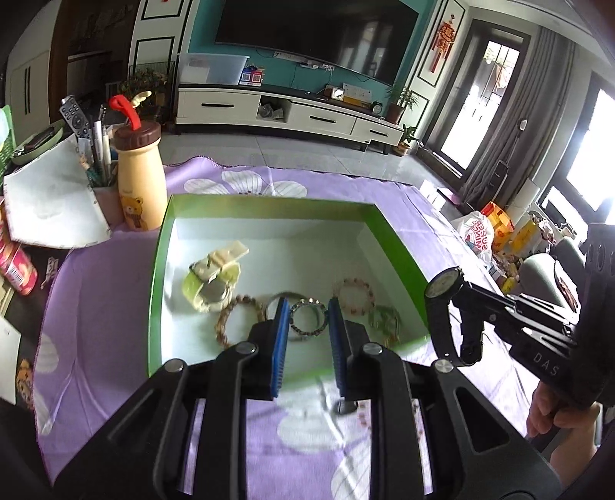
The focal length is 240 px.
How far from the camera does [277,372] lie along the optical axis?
73mm

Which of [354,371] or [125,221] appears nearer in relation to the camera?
[354,371]

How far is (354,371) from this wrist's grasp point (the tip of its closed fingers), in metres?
0.062

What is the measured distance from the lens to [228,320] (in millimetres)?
229

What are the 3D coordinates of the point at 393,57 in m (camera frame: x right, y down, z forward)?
(0.831, -1.797, 1.628)

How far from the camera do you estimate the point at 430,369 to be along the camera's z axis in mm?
66

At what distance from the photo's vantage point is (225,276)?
9.66 inches

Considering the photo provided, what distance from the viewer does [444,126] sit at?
239.7 centimetres

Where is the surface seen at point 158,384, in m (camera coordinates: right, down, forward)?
(-0.047, 0.044, 0.054)

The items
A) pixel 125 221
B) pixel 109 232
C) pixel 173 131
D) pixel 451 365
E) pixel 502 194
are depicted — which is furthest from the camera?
pixel 502 194

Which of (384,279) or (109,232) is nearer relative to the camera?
(109,232)

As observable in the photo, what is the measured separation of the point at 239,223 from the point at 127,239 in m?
0.163

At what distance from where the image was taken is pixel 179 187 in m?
0.360

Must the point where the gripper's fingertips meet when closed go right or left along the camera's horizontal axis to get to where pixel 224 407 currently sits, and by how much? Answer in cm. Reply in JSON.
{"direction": "left", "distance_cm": 2.3}

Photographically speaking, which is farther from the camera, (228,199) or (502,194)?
(502,194)

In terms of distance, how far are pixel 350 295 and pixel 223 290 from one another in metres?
0.157

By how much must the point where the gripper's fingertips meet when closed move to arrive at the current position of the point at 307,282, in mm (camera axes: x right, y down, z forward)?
(0, 13, 164)

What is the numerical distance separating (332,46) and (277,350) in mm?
2210

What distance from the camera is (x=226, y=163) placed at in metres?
1.323

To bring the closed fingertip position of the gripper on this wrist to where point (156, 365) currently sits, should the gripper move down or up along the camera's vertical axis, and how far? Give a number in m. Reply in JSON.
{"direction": "down", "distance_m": 0.052}

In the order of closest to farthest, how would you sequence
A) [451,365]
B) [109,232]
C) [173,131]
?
[451,365] → [109,232] → [173,131]

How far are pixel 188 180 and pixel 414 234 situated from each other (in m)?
0.454

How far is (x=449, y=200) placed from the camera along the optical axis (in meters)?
1.968

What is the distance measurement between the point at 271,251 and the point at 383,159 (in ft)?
7.199

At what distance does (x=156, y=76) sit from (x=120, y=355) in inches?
72.26

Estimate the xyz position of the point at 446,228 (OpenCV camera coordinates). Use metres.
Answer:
(0.352, -0.040, 0.526)

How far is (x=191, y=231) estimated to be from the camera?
0.909 feet
